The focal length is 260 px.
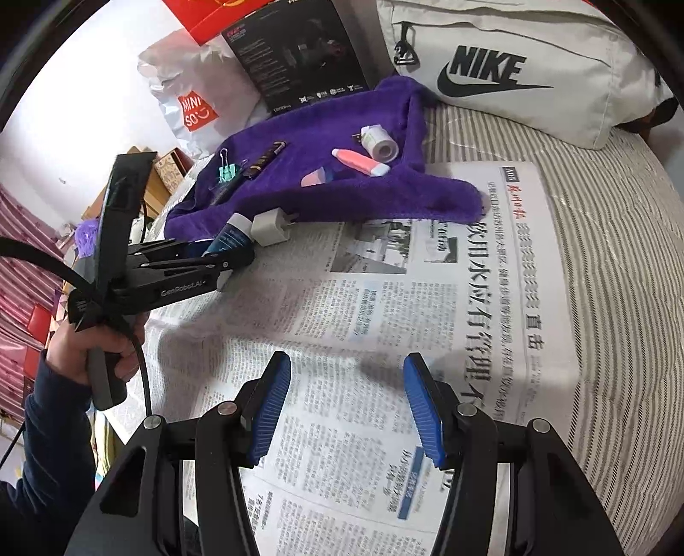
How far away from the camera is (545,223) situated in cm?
15.3

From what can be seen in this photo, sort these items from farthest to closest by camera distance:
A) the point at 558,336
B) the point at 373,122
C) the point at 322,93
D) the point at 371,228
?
the point at 322,93 → the point at 373,122 → the point at 371,228 → the point at 558,336

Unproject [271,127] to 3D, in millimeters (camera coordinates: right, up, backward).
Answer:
(-123, 263, -353)

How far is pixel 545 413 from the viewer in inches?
4.20

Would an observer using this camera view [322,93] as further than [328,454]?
Yes

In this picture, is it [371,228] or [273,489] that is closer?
[273,489]

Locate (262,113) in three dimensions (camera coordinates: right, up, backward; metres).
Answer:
(-0.177, 0.366, -0.435)

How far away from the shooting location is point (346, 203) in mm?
210

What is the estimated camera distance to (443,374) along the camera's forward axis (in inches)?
5.35

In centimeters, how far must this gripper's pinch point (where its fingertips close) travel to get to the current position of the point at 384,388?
3.4

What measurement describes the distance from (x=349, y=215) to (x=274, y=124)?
0.869ft

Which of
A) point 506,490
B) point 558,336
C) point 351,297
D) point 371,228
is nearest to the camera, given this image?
point 506,490

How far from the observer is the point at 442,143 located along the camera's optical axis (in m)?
0.239

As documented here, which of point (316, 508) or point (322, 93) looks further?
point (322, 93)

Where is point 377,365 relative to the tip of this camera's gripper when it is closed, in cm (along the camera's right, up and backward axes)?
(1.7, -0.8, -2.3)

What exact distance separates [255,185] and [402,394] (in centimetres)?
29.9

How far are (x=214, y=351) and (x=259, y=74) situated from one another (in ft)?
1.584

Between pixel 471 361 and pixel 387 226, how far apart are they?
125 mm

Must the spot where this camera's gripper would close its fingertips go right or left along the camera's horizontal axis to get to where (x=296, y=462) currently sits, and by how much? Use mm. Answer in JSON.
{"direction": "left", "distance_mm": 35}

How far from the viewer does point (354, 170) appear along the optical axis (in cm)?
25.1

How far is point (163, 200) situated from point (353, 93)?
0.850m

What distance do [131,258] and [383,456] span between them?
0.780 feet

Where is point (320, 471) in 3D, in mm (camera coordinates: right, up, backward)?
(-17, -114, -137)

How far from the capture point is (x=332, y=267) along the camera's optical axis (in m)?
0.208

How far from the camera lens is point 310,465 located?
141 mm

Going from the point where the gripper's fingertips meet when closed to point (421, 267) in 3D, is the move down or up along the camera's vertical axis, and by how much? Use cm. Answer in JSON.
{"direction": "up", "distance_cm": 5.3}

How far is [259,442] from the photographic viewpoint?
69 millimetres
